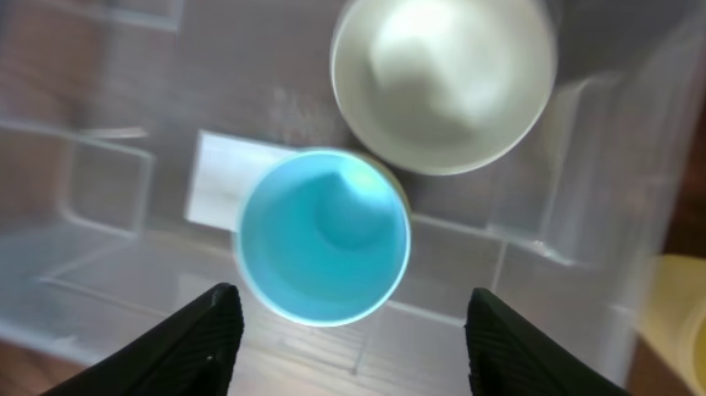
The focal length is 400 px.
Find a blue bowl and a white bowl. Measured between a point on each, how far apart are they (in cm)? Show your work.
Blue bowl: at (323, 221), depth: about 28.2 cm
White bowl: at (443, 50), depth: about 24.9 cm
Difference in the image plane: about 13.6 cm
Depth difference = 28.2 - 24.9 = 3.3 cm
Distance = sqrt(difference in the image plane^2 + depth difference^2) = sqrt(13.6^2 + 3.3^2) = 14.0 cm
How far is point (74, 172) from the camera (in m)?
0.329
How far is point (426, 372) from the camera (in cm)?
29.2
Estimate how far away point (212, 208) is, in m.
0.309
